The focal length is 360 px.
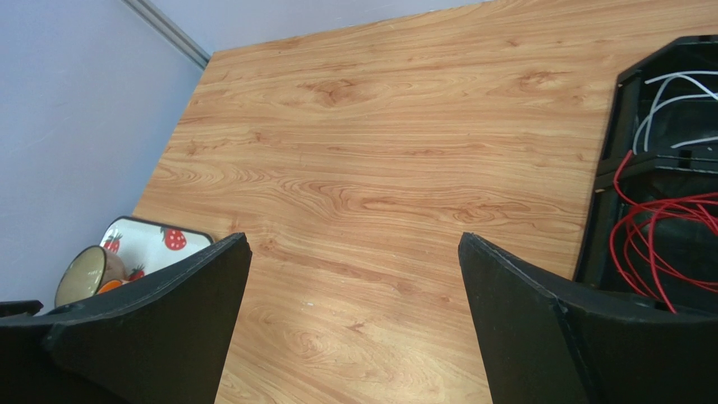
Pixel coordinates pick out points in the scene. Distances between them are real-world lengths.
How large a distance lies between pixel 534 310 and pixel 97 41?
92.4cm

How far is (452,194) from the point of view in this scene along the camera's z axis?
439mm

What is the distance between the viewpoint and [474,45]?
0.516 meters

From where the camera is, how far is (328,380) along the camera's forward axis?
417mm

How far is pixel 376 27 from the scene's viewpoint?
2.081ft

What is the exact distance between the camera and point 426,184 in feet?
1.518

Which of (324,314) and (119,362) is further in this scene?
(324,314)

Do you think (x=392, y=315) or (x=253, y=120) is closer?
(x=392, y=315)

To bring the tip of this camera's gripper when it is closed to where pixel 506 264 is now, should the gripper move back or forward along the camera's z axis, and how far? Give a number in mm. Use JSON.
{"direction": "back", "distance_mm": 46}

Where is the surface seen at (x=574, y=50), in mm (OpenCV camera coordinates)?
(271, -185, 441)

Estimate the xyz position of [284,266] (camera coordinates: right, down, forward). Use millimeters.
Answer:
(-99, 93, 516)

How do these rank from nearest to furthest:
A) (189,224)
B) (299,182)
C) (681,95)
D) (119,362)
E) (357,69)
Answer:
(119,362), (681,95), (299,182), (357,69), (189,224)

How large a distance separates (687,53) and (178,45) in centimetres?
92.7

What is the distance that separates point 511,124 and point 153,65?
2.576 ft

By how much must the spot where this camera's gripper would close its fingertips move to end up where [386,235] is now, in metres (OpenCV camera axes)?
(0.041, 0.028, 0.310)

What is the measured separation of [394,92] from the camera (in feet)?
1.812

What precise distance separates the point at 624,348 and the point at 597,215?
0.323m

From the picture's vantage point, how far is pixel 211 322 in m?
0.110

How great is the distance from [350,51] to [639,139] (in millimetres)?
458

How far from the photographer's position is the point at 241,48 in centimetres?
83.1

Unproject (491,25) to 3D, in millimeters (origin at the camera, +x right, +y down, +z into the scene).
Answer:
(197, -252, 516)

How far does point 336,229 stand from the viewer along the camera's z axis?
500 mm

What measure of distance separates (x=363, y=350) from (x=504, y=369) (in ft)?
1.097

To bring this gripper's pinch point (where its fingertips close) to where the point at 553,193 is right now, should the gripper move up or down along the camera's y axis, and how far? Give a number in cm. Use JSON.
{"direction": "up", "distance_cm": 2.5}

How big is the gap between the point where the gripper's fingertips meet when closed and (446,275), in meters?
0.282

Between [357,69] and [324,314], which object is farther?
[357,69]

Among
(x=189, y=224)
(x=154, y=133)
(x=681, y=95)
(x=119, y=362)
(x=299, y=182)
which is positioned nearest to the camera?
(x=119, y=362)
